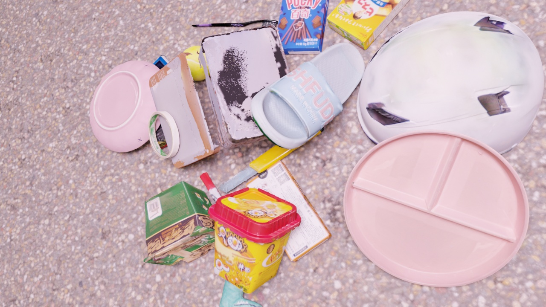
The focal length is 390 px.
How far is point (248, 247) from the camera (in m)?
0.538
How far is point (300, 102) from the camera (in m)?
0.561
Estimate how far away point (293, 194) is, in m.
0.635
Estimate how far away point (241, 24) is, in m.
0.770
